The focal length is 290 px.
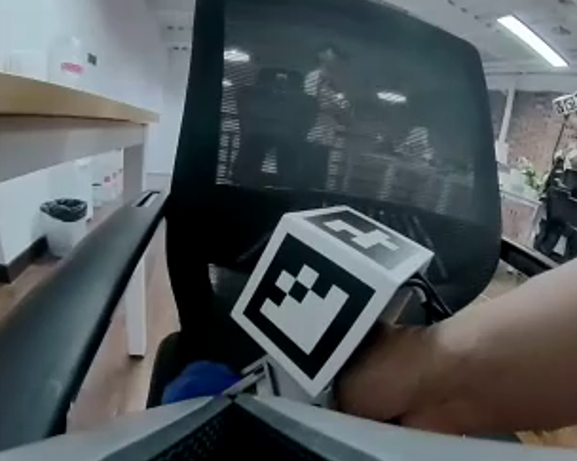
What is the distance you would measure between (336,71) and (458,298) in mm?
396

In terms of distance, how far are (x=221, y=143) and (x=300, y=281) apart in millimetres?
235

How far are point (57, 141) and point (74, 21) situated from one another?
8.344ft

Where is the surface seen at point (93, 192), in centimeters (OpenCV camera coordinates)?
(-159.1, -35.3, 203.0)

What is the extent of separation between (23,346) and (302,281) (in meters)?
0.118

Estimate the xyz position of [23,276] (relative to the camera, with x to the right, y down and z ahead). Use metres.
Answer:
(-1.266, 0.198, 1.006)

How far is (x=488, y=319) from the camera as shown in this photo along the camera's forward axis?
114mm

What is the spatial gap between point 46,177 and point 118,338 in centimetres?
106.7

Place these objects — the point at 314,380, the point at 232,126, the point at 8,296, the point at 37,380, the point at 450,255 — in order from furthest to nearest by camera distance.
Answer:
the point at 8,296 > the point at 450,255 > the point at 232,126 > the point at 314,380 > the point at 37,380

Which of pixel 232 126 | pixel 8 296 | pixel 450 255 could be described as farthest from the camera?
pixel 8 296

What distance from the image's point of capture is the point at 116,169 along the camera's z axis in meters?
2.539

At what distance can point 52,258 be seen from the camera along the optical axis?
3.958ft

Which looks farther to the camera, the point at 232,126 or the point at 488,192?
the point at 488,192

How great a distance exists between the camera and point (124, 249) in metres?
0.152

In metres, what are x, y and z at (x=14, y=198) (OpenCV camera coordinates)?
(-1.238, -0.186, 0.949)

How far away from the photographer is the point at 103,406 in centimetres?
60.3

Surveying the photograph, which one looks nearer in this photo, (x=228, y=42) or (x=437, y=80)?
(x=228, y=42)

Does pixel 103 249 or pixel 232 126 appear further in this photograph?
pixel 232 126

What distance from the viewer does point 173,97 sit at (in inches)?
175.81

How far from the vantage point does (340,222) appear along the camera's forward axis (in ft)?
0.508

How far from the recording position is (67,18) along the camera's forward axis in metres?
1.506

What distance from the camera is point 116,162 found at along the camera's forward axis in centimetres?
255.8
